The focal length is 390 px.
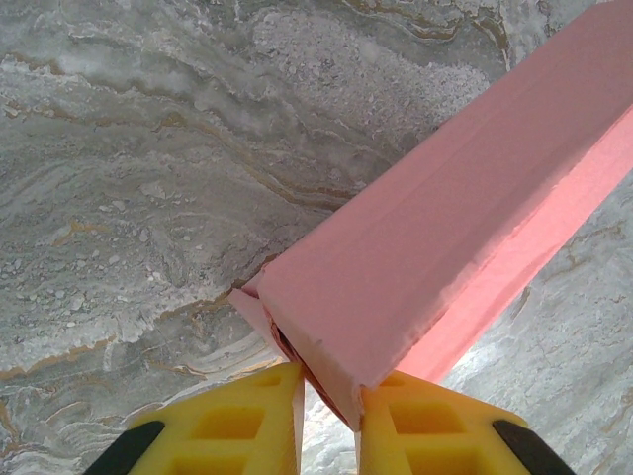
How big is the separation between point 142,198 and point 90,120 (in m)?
0.040

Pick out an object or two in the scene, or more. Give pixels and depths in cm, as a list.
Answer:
- marble table [130,198]: 17.2 cm
- paper box [445,228]: 8.6 cm

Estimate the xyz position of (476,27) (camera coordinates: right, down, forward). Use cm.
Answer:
(9.7, -13.2, 24.1)

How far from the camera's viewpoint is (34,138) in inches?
6.32

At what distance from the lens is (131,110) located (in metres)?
0.173

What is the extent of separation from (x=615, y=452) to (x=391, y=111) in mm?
276

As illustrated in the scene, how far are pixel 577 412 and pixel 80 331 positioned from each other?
29.6 cm

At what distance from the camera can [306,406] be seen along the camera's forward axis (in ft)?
0.635

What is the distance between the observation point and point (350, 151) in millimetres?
209

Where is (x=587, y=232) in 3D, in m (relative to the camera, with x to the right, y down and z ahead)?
(0.184, -0.004, 0.266)

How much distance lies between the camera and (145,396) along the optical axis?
0.170 meters

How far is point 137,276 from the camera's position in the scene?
0.171m

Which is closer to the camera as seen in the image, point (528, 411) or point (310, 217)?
point (310, 217)

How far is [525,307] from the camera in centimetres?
24.4

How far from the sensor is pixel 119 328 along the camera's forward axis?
0.551 feet

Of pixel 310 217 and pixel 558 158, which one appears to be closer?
pixel 558 158

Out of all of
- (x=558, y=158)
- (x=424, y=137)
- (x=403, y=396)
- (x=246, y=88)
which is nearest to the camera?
(x=403, y=396)

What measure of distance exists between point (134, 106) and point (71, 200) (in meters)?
0.050
